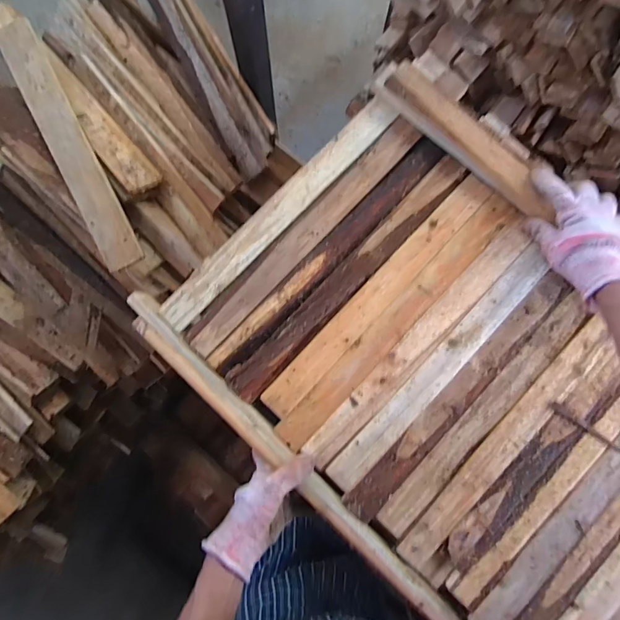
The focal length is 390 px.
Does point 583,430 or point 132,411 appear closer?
point 583,430

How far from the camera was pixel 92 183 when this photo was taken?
0.720 metres

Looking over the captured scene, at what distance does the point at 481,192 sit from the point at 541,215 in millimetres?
80

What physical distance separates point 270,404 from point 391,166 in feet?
1.171

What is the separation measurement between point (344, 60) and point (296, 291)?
1.882 metres

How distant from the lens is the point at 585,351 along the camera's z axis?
0.511 metres

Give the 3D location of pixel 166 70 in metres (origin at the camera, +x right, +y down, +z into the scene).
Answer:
(-0.325, -0.543, 0.893)

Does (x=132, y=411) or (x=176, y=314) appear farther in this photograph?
(x=132, y=411)

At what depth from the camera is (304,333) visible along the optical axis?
0.504 meters

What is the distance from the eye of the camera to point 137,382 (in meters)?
1.246

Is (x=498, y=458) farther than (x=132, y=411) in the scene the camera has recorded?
No

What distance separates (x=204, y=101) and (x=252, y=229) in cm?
55.3

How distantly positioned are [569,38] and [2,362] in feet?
5.311

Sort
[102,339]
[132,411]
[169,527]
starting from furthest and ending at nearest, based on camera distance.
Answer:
1. [169,527]
2. [132,411]
3. [102,339]

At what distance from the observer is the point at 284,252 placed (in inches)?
20.36

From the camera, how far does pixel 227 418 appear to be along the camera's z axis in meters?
0.498

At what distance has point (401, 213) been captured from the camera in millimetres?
528

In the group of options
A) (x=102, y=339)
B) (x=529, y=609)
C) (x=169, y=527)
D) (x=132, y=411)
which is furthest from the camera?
(x=169, y=527)

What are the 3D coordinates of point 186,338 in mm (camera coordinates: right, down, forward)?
(-158, 36, 505)

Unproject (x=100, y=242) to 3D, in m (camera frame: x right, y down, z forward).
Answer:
(-0.383, -0.124, 0.720)

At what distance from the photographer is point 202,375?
499 mm

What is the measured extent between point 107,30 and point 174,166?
366mm

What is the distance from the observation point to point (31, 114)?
734 mm
